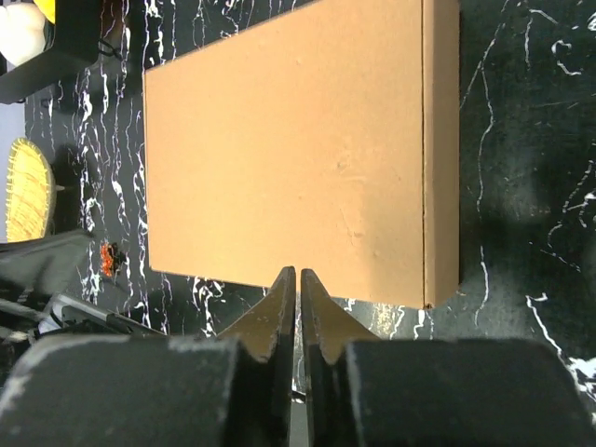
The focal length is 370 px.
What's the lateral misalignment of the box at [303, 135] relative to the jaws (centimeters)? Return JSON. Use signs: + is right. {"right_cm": 0.3}
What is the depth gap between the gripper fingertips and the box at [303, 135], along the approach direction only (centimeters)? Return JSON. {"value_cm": 11.1}
